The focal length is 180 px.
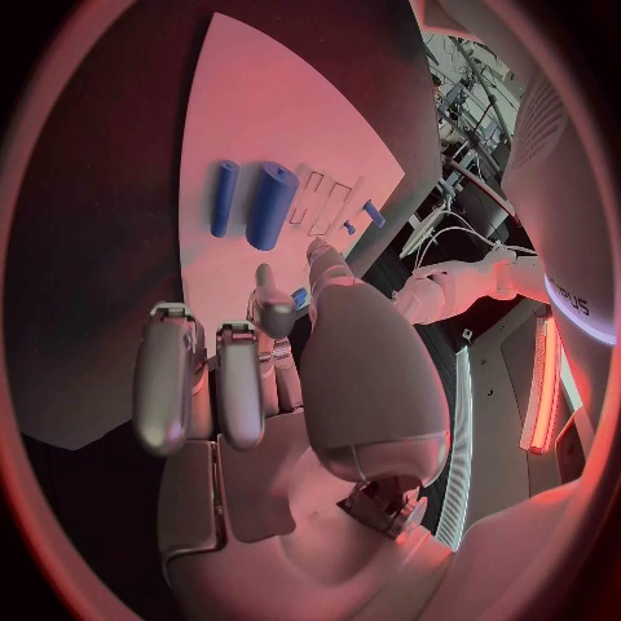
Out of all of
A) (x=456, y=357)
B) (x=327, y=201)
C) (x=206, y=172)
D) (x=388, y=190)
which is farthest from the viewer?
(x=456, y=357)

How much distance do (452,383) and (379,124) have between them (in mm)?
2762

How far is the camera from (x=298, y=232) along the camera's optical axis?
234 millimetres

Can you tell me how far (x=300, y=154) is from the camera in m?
0.138

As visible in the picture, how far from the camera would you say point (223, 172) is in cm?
9.7

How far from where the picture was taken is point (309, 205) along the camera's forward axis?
0.182m

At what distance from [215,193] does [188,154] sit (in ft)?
0.119

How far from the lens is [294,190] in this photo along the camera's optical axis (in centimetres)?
12.7

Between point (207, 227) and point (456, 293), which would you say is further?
point (456, 293)

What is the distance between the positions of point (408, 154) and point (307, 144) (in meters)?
0.252

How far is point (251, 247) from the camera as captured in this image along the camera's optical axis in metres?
0.194

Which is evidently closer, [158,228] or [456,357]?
[158,228]

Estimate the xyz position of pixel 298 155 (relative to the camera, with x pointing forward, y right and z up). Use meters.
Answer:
(0.138, -0.007, 0.115)

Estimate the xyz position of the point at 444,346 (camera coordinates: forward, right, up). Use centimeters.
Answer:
(206.0, 203.8, -43.3)

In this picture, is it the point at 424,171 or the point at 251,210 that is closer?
the point at 251,210

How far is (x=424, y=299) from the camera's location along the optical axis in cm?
32.5

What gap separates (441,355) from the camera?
1904 mm

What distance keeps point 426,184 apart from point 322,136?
0.534 m

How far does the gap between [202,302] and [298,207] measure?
0.152m

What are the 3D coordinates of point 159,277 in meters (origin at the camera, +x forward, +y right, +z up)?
(0.129, -0.138, 0.024)

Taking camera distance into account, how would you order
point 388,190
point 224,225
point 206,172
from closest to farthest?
point 206,172 < point 224,225 < point 388,190

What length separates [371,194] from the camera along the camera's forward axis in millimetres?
276
